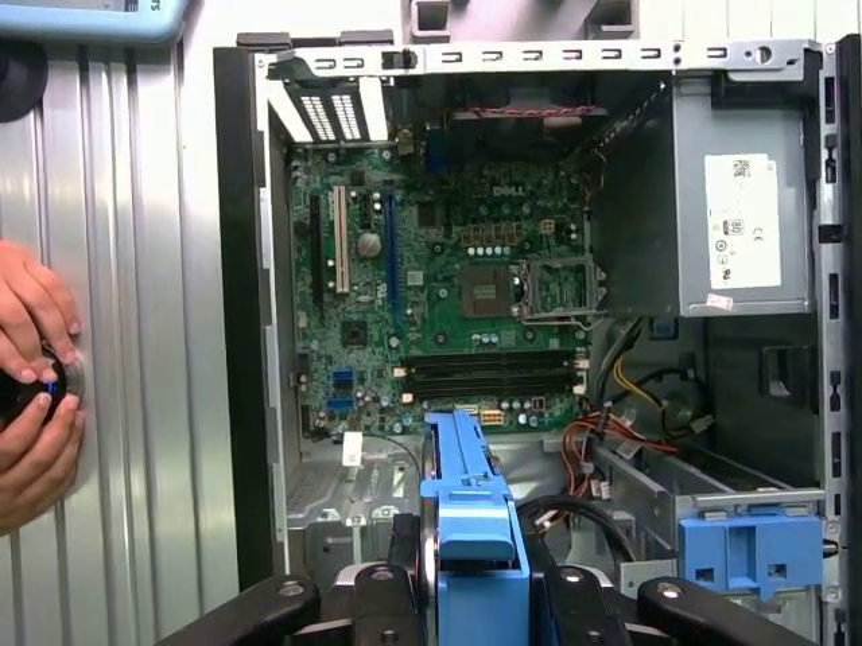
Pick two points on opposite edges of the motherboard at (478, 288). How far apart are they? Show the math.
Actual span ≈ 24.5 cm
Edges: (295, 294), (595, 285)
Span in the image = √((595 − 295)² + (294 − 285)²) = 300 px
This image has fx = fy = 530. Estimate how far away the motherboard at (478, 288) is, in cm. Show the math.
Distance = focal length × actual span / span in the image = 530 × 24.5 / 300 = 43.3 cm
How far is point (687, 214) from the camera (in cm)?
31.0
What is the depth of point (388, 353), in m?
0.446
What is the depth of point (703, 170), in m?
0.309
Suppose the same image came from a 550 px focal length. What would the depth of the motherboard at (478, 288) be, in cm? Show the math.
Distance = focal length × actual span / span in the image = 550 × 24.5 / 300 = 44.9 cm
